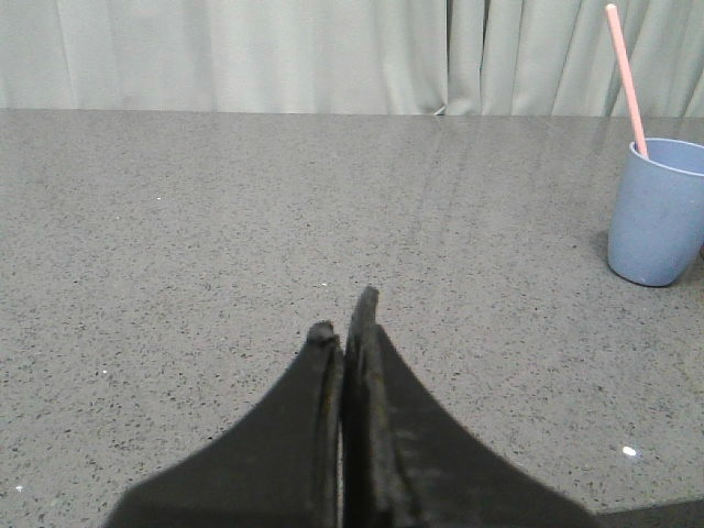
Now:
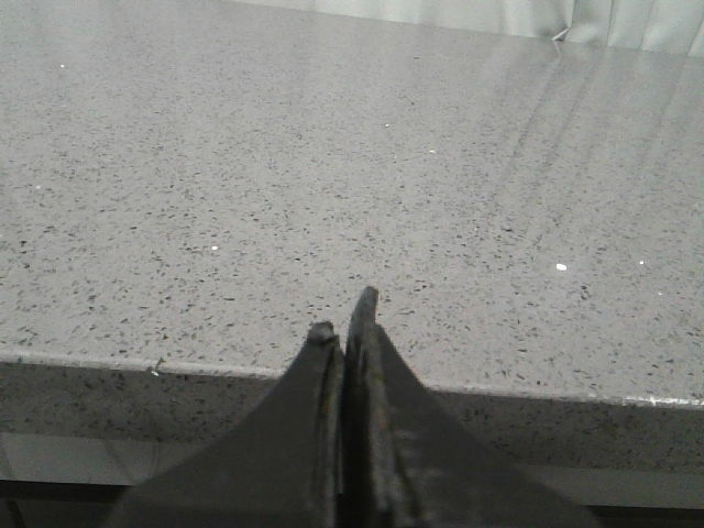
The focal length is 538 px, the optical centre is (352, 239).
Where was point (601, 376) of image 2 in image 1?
hidden
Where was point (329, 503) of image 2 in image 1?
on the gripper
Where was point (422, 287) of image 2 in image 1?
hidden
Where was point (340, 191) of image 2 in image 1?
[243, 347]
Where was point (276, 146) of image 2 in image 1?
[186, 302]
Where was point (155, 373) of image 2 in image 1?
out of view
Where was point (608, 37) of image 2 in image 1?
[481, 108]
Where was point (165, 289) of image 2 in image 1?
[99, 492]
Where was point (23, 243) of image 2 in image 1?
out of view
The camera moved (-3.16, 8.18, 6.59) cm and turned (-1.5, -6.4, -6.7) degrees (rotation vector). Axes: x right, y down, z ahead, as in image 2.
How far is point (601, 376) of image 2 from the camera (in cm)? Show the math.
Same point in image 1: hidden, so can't triangulate
Depth by eye ≈ 19.7 cm
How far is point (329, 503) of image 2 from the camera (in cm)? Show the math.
Same point in image 1: it moves with the camera, so can't triangulate
Depth by eye ≈ 7.5 cm
